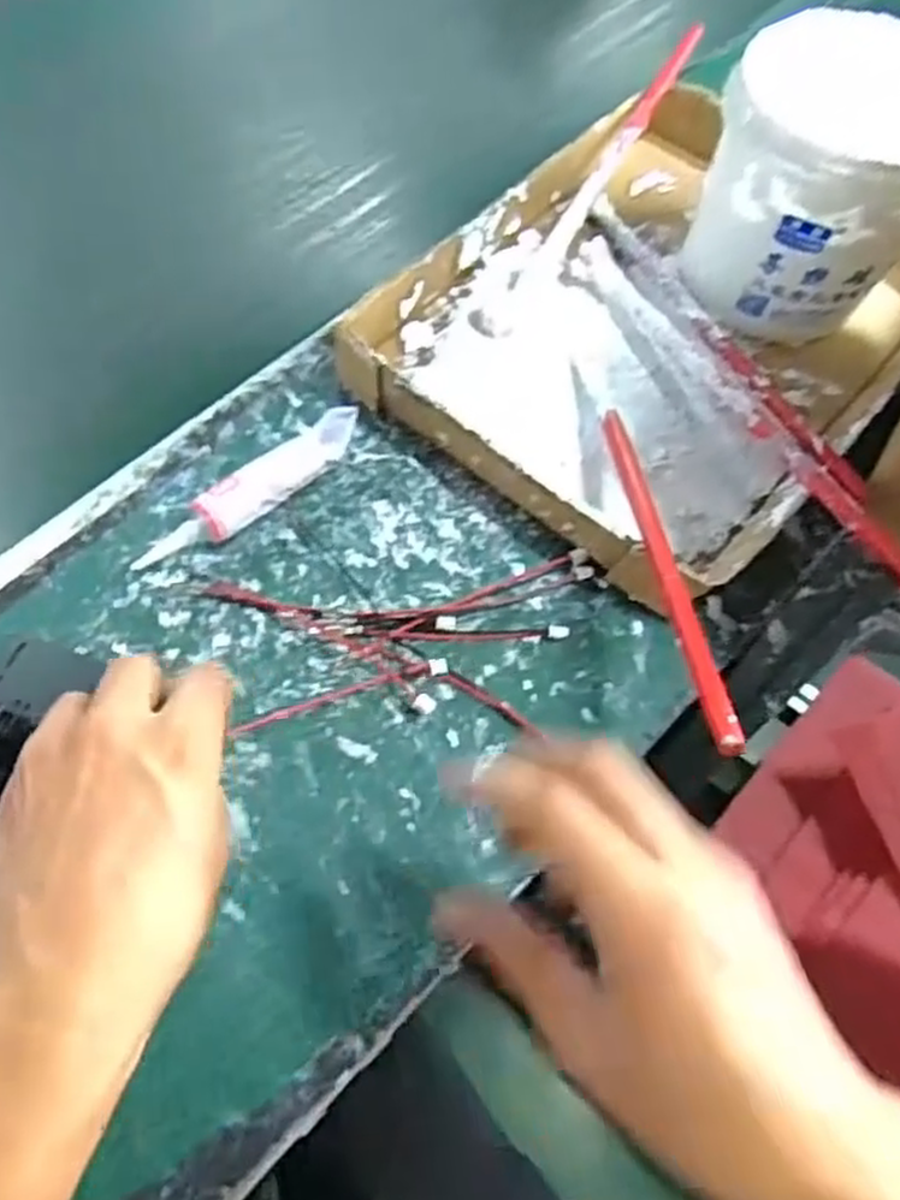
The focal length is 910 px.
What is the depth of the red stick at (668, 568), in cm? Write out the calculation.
Edges: (604, 414), (737, 756)
Actual span ≈ 16.0 cm
Span in pixels = √((737 - 604)² + (756 - 414)²) = 367 px
Distance = focal length × actual span / span in pixels = 910 × 16.0 / 367 = 39.7 cm
